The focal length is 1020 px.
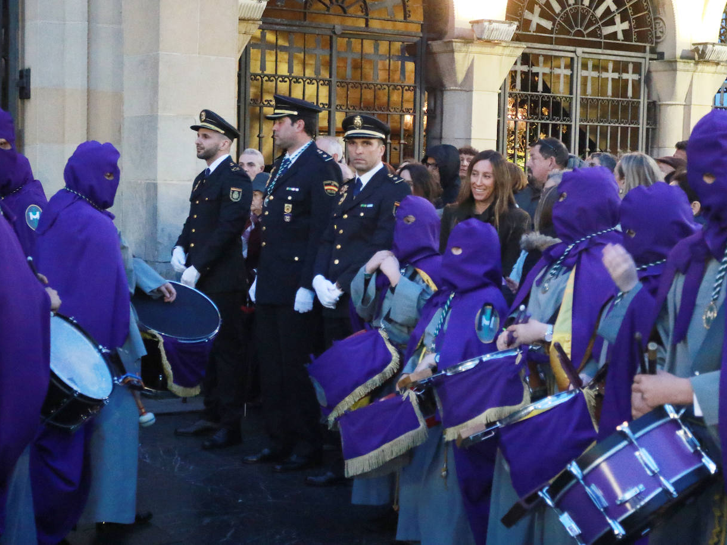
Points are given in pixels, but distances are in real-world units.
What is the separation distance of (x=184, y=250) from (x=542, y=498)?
14.4 feet

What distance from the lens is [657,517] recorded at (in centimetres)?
258

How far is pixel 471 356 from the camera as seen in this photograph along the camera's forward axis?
4.08m

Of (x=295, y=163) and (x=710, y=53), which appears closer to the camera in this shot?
(x=295, y=163)

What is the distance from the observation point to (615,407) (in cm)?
302

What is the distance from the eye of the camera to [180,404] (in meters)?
7.54

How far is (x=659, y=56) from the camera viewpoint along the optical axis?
473 inches

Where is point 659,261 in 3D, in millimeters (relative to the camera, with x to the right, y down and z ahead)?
(966, -36, 3317)

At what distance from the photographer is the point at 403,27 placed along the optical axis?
10710 millimetres

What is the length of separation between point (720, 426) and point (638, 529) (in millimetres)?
334

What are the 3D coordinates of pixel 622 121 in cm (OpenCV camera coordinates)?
(312, -182, 1222)

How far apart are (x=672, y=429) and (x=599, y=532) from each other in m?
0.33

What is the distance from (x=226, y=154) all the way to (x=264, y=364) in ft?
4.90

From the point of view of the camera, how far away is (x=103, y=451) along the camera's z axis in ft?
15.1

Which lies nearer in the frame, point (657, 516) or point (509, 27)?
point (657, 516)

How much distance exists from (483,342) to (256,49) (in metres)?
6.49

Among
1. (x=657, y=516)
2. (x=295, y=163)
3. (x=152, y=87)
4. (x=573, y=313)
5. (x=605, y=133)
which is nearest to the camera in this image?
(x=657, y=516)

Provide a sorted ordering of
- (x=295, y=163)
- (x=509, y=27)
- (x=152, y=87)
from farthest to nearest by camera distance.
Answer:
1. (x=509, y=27)
2. (x=152, y=87)
3. (x=295, y=163)

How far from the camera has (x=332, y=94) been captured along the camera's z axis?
1038cm

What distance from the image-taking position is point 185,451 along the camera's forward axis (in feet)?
20.9

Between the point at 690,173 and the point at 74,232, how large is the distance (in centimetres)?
286

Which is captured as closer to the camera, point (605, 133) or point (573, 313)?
point (573, 313)

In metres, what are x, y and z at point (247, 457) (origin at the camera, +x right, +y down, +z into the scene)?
(-0.70, 1.13, 6.19)
